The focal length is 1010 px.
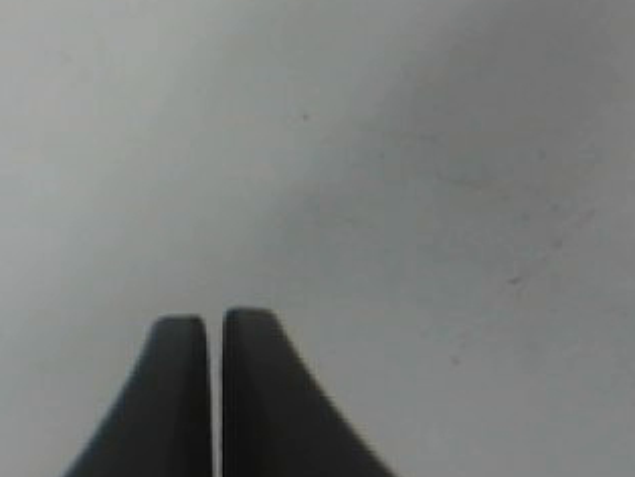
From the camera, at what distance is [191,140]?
21.0 centimetres

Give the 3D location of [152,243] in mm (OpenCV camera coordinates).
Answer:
(-35, 1, 216)

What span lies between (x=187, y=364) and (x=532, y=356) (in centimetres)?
14.9

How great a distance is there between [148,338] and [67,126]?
10.9cm

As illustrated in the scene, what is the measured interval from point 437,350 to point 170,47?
0.295ft

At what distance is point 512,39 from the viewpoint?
21.5cm

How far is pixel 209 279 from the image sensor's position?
0.220 m

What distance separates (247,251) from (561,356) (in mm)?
75

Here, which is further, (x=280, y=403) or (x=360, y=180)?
(x=360, y=180)

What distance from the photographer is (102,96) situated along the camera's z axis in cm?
20.4

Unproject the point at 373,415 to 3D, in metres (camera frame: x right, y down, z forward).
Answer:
(0.012, 0.039, 0.236)

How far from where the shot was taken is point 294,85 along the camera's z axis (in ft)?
0.691

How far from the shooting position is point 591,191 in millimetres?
228

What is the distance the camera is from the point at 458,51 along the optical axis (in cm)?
21.4

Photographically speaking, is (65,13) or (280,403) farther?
(65,13)

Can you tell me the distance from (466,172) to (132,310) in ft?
0.255

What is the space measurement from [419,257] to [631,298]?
48mm

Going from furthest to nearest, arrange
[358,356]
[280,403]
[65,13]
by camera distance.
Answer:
1. [358,356]
2. [65,13]
3. [280,403]

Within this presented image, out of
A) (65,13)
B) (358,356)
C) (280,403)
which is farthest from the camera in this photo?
(358,356)

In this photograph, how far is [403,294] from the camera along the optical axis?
0.750 feet

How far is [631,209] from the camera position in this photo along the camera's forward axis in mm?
231

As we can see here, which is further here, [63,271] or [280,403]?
[63,271]

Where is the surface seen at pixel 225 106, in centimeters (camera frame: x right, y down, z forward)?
(-1.9, -2.8, 20.9)
